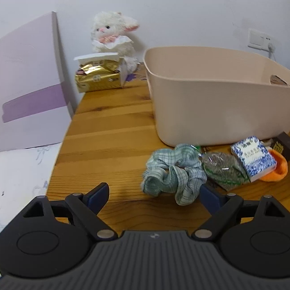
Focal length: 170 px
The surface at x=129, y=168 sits nine inches from the camera.
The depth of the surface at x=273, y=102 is seven inches.
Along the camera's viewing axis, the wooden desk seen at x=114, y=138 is eleven inches out.
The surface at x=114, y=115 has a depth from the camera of thirteen inches.
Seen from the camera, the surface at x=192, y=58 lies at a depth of thirteen inches.
